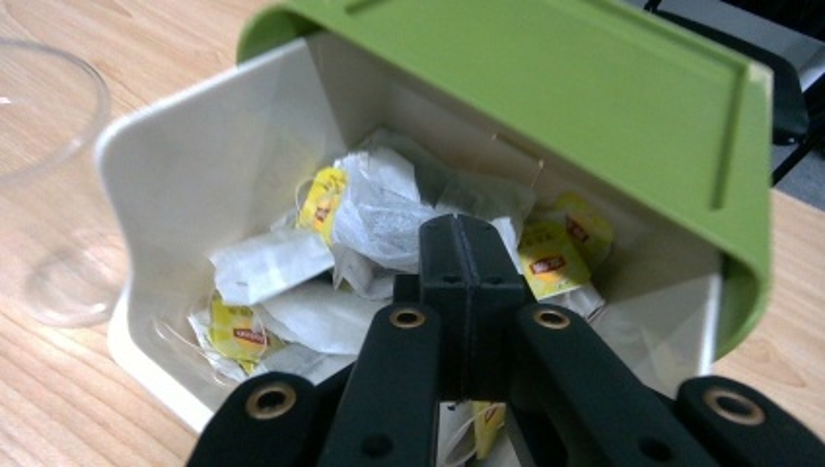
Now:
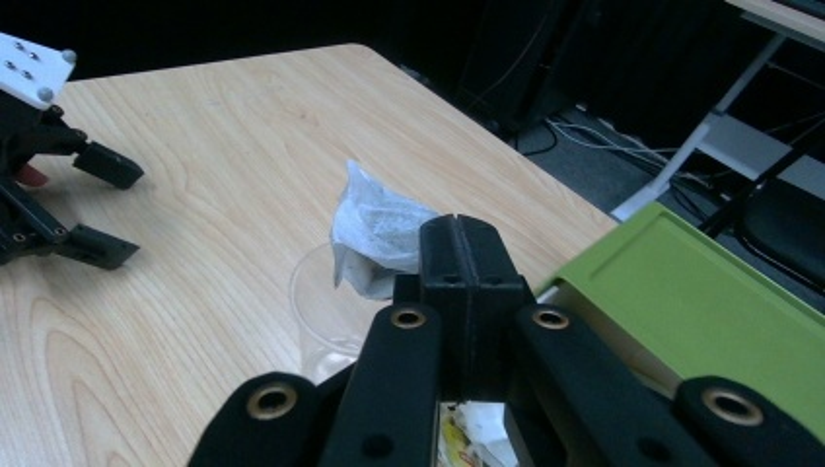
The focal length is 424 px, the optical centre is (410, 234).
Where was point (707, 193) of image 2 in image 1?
hidden
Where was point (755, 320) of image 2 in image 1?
[610, 50]
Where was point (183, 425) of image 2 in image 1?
out of view
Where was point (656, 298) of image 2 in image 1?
[463, 32]
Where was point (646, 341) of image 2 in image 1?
[432, 74]
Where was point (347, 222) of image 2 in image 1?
moved
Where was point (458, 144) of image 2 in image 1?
out of view
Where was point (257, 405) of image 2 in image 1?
on the gripper
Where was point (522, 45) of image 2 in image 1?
out of view
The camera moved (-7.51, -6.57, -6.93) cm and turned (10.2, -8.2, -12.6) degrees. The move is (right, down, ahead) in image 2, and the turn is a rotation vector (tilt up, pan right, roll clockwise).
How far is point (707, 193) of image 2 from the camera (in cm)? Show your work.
Match in image 1: hidden, so can't triangulate
Depth by eye ≈ 182.7 cm
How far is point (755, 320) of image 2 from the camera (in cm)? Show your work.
Match in image 1: (610, 50)
Lens distortion: small
With the camera's turn undone = (610, 50) rotated by (-10.2, 8.2, 12.6) degrees = (706, 177)
Disparity in y = 177 - 320 = -143 px
Pixels from centre = 177 - 234 = -57 px
Depth = (focal length · move down - pixels from centre · move ahead) / disparity = (424 · (-6.57) - (-57) · (-6.93)) / (-143) = (-2785.68 - 395.01) / (-143) = -3180.69 / (-143) = 22.2 cm
